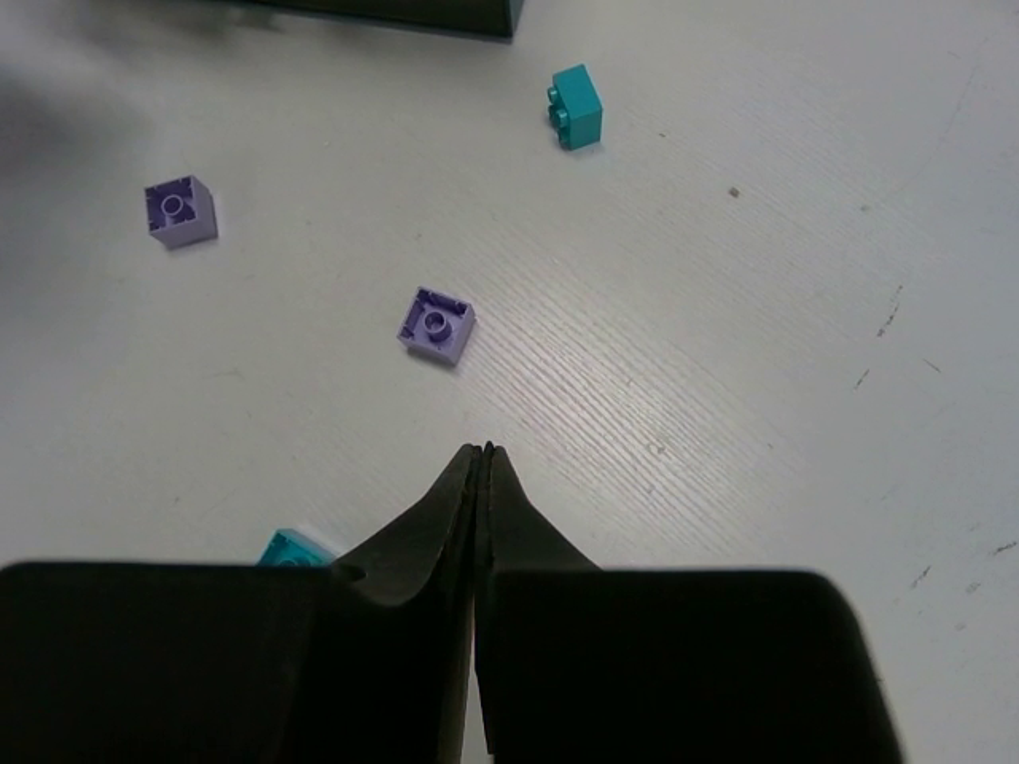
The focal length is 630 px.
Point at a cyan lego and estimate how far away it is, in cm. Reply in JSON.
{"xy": [575, 112], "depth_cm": 34.8}
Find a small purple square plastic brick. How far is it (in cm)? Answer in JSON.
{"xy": [437, 327], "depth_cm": 35.4}
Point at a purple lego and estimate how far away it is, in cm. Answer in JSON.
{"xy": [182, 214], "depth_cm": 37.0}
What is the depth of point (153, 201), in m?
0.37
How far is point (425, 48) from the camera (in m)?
0.40
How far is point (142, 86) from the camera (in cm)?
41.5
